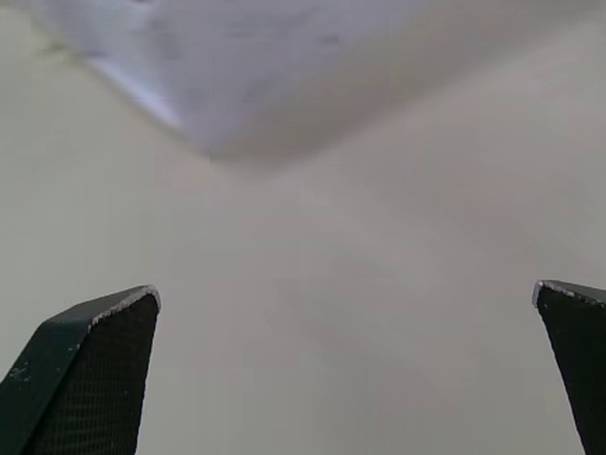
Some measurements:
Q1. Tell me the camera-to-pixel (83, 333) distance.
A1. 2.8 inches

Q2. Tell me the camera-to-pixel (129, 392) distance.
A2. 3.3 inches

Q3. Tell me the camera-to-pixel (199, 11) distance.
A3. 9.0 inches

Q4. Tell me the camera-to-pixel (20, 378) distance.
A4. 2.5 inches

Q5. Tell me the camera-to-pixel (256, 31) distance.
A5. 10.0 inches

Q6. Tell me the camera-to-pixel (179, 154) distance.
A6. 10.5 inches

